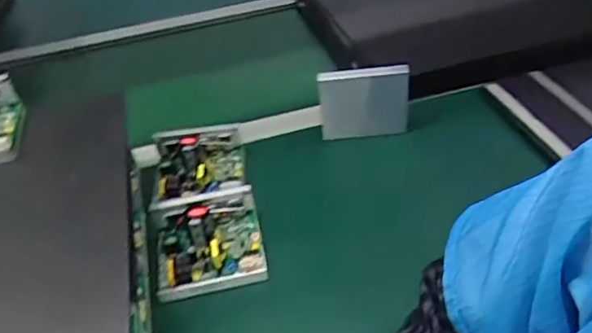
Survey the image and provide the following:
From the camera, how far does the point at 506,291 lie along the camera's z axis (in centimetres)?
34.4

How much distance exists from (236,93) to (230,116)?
87mm

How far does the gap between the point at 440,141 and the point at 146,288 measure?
431 millimetres

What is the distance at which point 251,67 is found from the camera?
39.84 inches

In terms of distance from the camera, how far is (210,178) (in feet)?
2.207

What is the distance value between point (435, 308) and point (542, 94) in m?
0.450

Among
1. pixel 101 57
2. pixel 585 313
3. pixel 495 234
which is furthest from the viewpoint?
pixel 101 57

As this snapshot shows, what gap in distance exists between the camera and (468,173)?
78.7 centimetres

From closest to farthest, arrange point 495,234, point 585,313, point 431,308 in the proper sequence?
1. point 585,313
2. point 495,234
3. point 431,308

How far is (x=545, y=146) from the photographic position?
743 millimetres

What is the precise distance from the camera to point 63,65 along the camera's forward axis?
41.45 inches

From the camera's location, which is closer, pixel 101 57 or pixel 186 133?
pixel 186 133

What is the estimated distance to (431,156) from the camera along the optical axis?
769 millimetres

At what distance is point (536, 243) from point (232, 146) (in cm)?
46.0

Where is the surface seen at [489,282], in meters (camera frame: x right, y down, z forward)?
(0.129, 0.077, 0.360)

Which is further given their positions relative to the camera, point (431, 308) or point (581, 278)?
point (431, 308)

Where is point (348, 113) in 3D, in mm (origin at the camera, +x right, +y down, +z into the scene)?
(70, -70, 716)

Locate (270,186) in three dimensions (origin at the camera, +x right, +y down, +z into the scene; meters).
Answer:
(-0.037, 0.029, 0.804)

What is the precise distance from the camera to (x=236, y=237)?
602mm

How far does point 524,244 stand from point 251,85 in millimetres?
771

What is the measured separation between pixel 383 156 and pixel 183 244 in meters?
0.318

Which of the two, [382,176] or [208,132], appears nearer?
[208,132]

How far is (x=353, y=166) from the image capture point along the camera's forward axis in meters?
0.780
